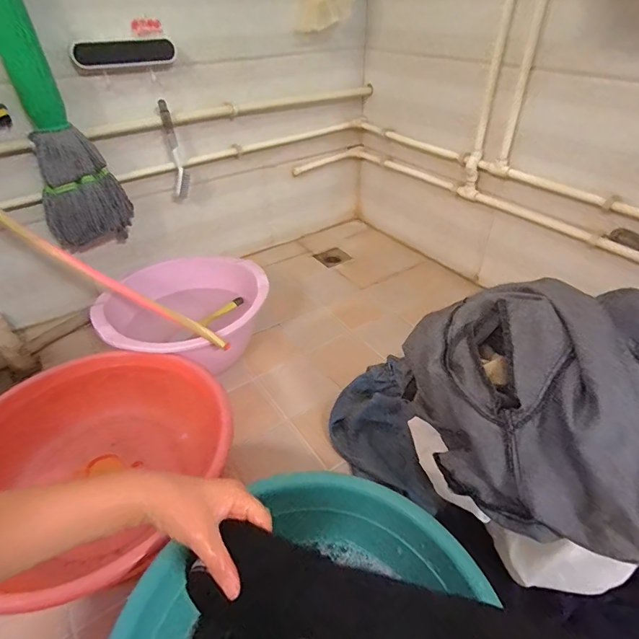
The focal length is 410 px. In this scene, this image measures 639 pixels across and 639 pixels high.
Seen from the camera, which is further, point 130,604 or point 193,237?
point 193,237

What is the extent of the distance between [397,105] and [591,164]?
2.340ft

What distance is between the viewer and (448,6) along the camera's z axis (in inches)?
45.94

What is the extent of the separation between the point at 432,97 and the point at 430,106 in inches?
1.00

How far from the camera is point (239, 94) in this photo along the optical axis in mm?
1136

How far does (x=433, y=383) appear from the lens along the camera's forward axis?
53.2cm

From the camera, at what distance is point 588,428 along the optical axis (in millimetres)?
411

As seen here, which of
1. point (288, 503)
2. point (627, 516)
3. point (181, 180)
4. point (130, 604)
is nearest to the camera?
point (627, 516)

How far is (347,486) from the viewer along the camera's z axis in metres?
0.56

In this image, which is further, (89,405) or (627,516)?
(89,405)

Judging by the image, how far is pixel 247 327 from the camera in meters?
0.90

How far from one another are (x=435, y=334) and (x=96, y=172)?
2.813 ft

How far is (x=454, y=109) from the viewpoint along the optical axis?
1319 mm

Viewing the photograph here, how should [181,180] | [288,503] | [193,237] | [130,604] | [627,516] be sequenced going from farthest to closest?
[193,237] → [181,180] → [288,503] → [130,604] → [627,516]

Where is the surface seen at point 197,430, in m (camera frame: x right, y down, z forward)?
(-0.241, 0.221, 0.804)

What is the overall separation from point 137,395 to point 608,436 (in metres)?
0.77

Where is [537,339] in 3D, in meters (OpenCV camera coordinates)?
(0.264, 0.024, 0.490)

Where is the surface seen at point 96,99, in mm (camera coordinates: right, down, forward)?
(-523, -515, 951)

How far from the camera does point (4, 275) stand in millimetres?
1022

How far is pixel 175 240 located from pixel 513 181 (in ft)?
3.26

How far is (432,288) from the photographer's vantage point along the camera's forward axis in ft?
4.09

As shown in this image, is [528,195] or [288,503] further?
[528,195]

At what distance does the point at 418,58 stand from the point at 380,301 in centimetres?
78.4
